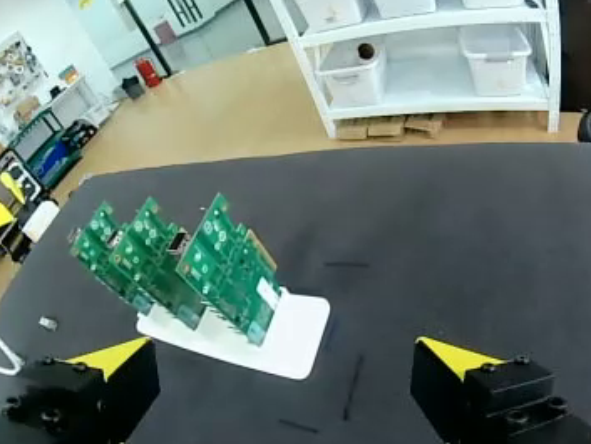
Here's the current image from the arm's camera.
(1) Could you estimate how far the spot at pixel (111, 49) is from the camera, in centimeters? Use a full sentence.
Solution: The estimated depth of the spot at pixel (111, 49) from the camera is 397.5 cm.
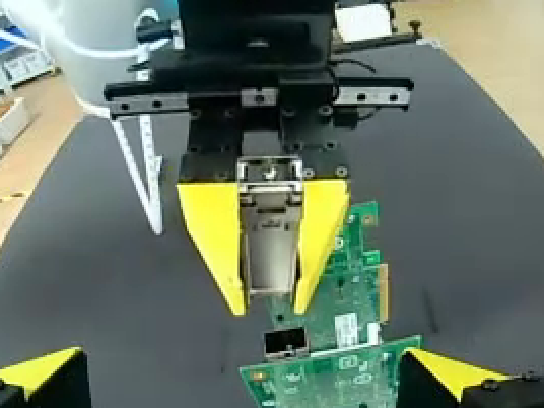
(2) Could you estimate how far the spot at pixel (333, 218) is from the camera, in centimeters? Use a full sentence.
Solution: The estimated depth of the spot at pixel (333, 218) from the camera is 13.2 cm.
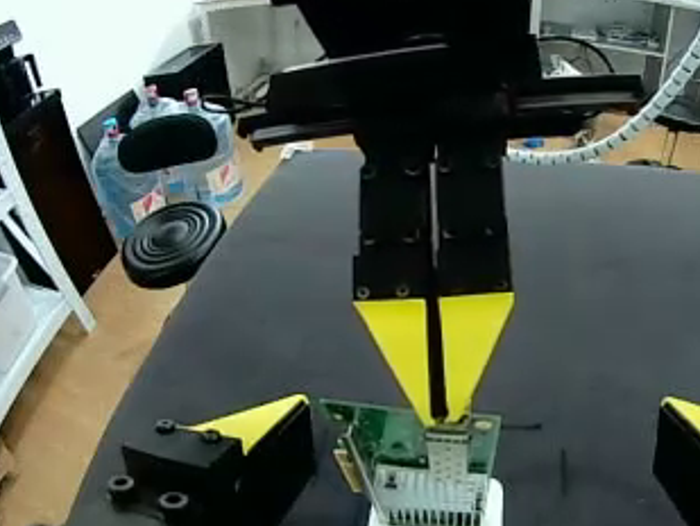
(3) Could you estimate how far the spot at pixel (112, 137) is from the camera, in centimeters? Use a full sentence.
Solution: The estimated depth of the spot at pixel (112, 137) from the camera is 171.9 cm.
